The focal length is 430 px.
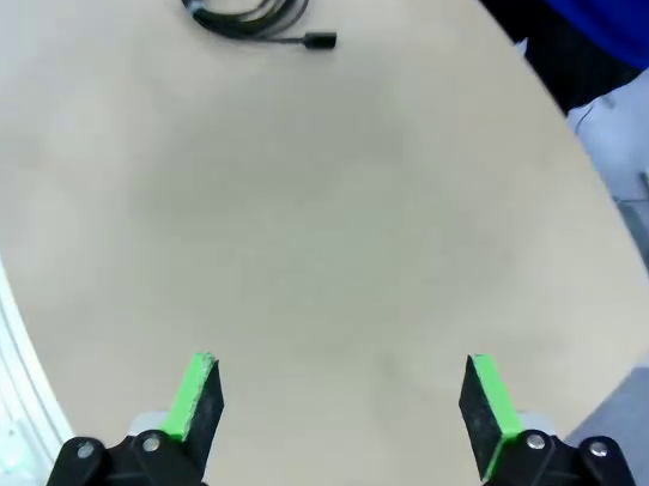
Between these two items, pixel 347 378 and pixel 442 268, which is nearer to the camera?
pixel 347 378

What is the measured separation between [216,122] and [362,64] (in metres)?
0.16

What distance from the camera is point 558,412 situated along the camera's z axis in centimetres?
36.4

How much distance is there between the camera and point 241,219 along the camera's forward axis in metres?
0.37

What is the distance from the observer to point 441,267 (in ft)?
1.25

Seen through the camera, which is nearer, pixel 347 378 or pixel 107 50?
pixel 347 378

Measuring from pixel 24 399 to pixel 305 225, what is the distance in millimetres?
440

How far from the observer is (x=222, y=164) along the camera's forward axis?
377 mm

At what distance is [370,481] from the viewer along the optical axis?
1.101 ft

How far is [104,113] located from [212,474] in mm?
349

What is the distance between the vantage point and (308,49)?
1.335 feet

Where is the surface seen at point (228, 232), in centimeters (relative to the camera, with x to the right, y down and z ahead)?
(-8.3, -0.9, 36.6)

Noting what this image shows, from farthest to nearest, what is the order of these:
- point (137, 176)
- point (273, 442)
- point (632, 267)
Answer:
point (632, 267) > point (137, 176) > point (273, 442)

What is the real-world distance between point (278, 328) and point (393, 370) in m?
0.10

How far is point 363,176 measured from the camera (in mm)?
388

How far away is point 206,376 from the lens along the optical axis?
0.394ft

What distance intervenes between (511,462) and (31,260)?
1.350 ft

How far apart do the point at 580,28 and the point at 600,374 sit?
520 mm

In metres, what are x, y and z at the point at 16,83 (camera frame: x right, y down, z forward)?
(-0.341, -0.180, 0.372)

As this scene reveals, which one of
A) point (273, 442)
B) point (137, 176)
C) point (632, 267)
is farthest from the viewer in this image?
point (632, 267)

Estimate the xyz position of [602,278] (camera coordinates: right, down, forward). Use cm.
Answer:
(29.7, 3.6, 39.7)

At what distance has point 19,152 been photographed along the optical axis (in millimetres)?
360

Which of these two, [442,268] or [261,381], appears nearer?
[261,381]
